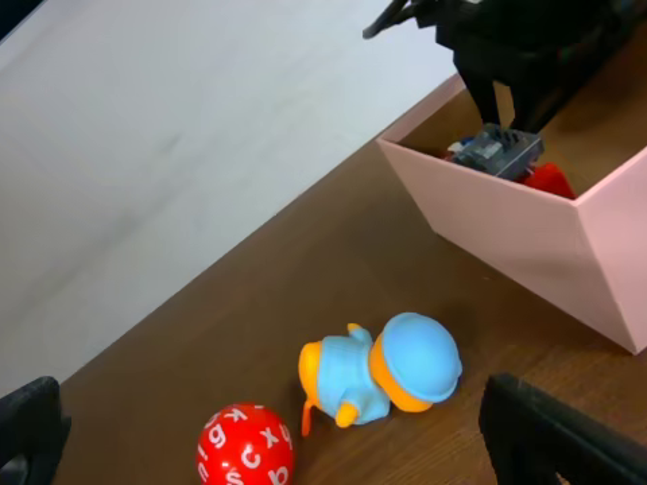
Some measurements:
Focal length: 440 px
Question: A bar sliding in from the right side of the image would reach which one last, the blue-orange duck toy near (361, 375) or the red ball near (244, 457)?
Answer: the red ball

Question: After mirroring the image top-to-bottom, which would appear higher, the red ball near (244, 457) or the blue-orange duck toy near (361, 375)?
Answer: the red ball

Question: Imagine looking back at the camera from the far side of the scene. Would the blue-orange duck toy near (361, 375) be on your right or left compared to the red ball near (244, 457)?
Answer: left

